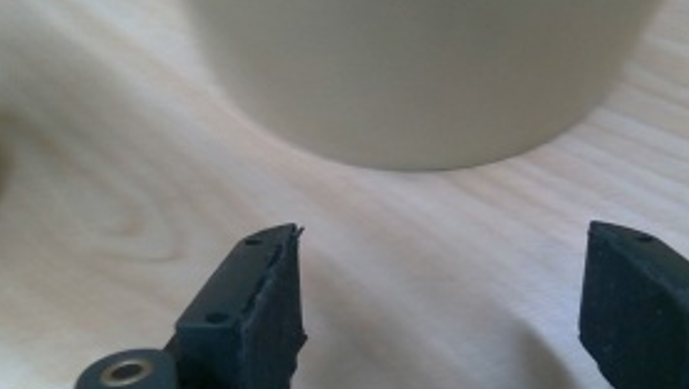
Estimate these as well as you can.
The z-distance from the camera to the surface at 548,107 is 126 millimetres.
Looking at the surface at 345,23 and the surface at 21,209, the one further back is the surface at 21,209.
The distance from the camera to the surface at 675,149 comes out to 136 millimetres.
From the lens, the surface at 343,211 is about 133 millimetres away.
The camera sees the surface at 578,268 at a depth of 120 millimetres.
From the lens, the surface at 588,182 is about 132 millimetres away.
